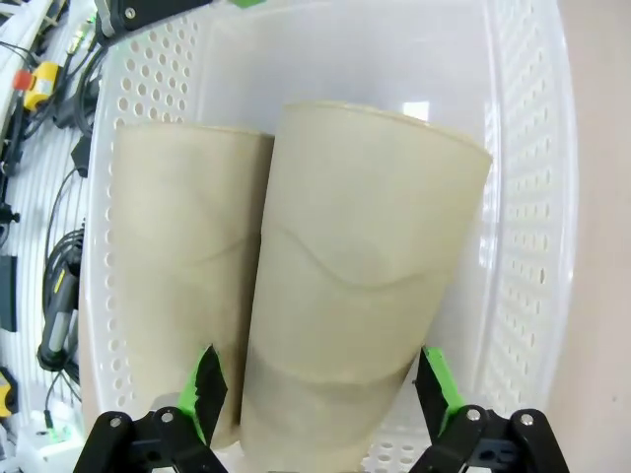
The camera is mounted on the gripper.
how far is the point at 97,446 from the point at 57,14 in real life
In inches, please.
About 39.5 inches
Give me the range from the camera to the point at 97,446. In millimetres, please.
About 69 millimetres
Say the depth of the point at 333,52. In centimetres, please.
About 22.0 centimetres
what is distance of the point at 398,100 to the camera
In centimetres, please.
About 20.5 centimetres
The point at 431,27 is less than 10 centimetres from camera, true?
No
